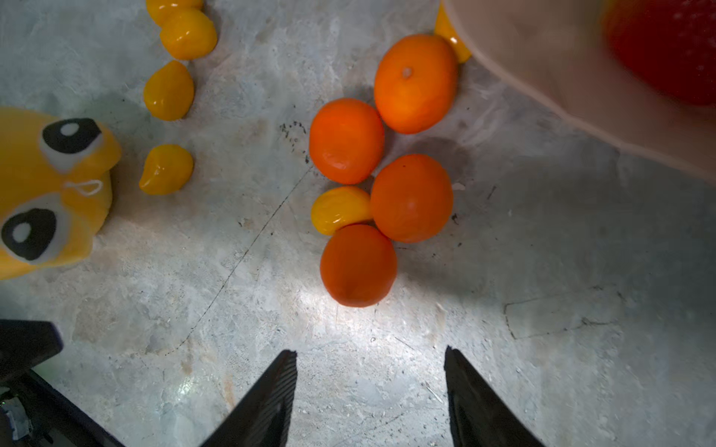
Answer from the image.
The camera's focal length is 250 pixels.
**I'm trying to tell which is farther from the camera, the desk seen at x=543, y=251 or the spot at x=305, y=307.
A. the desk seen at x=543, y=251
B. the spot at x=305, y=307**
B. the spot at x=305, y=307

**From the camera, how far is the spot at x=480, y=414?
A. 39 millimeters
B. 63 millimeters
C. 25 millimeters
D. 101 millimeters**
B. 63 millimeters

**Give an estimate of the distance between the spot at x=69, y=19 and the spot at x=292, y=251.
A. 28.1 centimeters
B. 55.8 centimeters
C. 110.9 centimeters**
A. 28.1 centimeters

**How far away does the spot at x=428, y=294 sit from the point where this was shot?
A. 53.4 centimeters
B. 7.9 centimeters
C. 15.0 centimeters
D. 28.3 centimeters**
C. 15.0 centimeters

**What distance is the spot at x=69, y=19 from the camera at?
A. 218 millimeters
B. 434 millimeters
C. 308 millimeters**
A. 218 millimeters

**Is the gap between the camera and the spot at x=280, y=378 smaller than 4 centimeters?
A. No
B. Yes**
A. No

